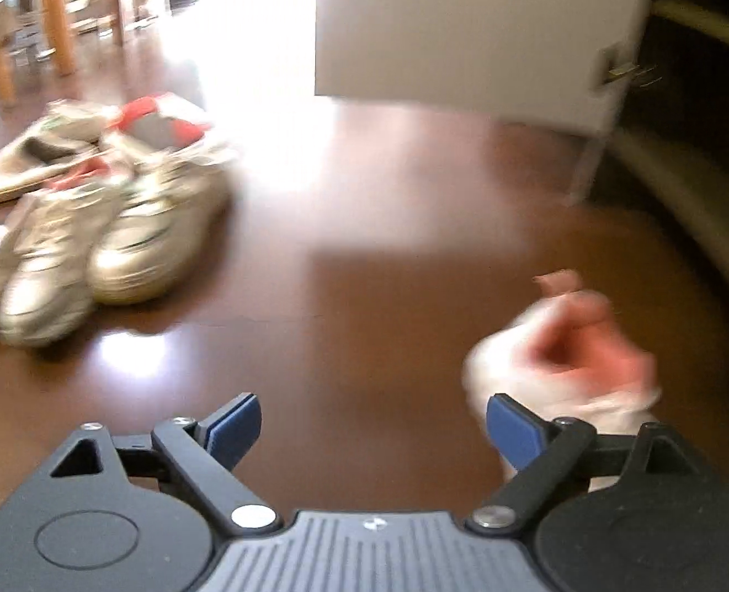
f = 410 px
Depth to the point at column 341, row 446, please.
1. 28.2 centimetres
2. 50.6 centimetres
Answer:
1
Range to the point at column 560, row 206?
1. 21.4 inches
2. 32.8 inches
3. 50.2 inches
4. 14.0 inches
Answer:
1
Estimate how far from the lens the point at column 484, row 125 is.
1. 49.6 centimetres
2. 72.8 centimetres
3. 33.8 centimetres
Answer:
2
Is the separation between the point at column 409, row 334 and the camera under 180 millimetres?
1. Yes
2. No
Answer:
2
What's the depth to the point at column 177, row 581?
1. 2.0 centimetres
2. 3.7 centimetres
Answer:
2
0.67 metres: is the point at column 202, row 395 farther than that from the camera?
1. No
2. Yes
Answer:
1
